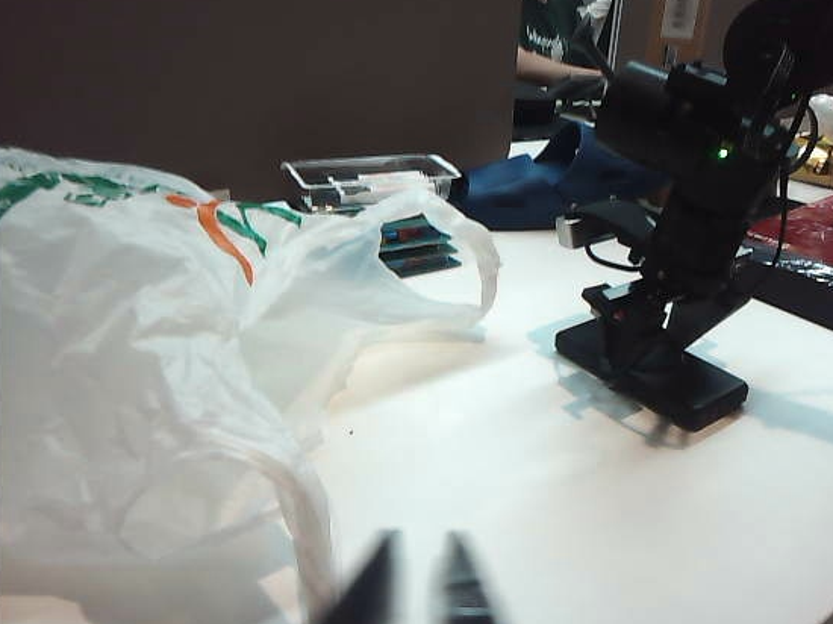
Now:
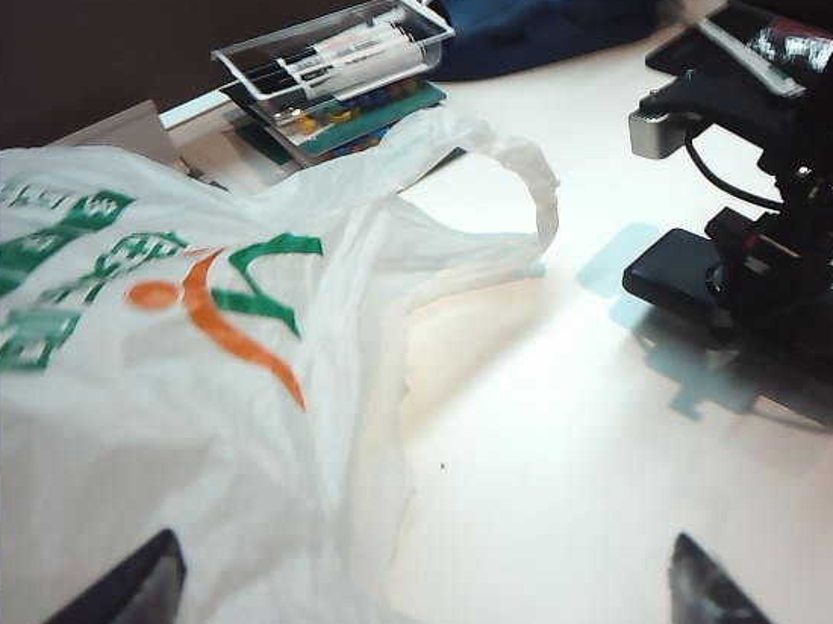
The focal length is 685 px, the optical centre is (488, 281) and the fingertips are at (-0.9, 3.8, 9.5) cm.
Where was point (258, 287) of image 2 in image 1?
[248, 222]
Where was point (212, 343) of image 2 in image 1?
[206, 234]
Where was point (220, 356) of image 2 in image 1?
[207, 241]
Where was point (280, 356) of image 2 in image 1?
[247, 258]
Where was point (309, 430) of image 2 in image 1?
[249, 296]
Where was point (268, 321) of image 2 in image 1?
[247, 240]
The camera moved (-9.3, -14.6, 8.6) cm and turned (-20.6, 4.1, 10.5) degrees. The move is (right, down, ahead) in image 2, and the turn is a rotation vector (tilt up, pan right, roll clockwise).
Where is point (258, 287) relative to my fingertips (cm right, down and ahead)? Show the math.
Same point in image 1: (248, 222)
Lens distortion: small
With the camera's turn undone = (248, 222) rotated by (20.6, -4.1, -10.5) degrees = (134, 7)
Shift in y = 7 - 287 = -280 px
Pixels from centre = 7 - 281 = -274 px
Depth = (focal length * move down - pixels from centre * move ahead) / shift = (685 * (-14.6) - (-274) * 8.6) / (-280) = (-10001 - (-2356.4)) / (-280) = -7644.6 / (-280) = 27.3 cm
Right of the camera = (x - centre x) * depth / focal length = (258 - 488) * 27.3 / 685 = -9.2 cm
Down from the camera = (y - centre y) * depth / focal length = (287 - 281) * 27.3 / 685 = 0.2 cm
Offset = (right, down, depth) - fingertips = (-9.2, 0.2, 27.3) - (-0.9, 3.8, 9.5) = (-8.3, -3.6, 17.8) cm
Between the fingers? no
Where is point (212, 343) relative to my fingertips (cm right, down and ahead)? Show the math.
Same point in image 1: (206, 234)
Lens distortion: small
With the camera's turn undone = (206, 234) rotated by (20.6, -4.1, -10.5) degrees = (92, 30)
Shift in y = 30 - 343 = -313 px
Pixels from centre = 30 - 281 = -251 px
Depth = (focal length * move down - pixels from centre * move ahead) / shift = (685 * (-14.6) - (-251) * 8.6) / (-313) = (-10001 - (-2158.6)) / (-313) = -7842.4 / (-313) = 25.1 cm
Right of the camera = (x - centre x) * depth / focal length = (212 - 488) * 25.1 / 685 = -10.1 cm
Down from the camera = (y - centre y) * depth / focal length = (343 - 281) * 25.1 / 685 = 2.3 cm
Offset = (right, down, depth) - fingertips = (-10.1, 2.3, 25.1) - (-0.9, 3.8, 9.5) = (-9.2, -1.5, 15.6) cm
Between the fingers? no
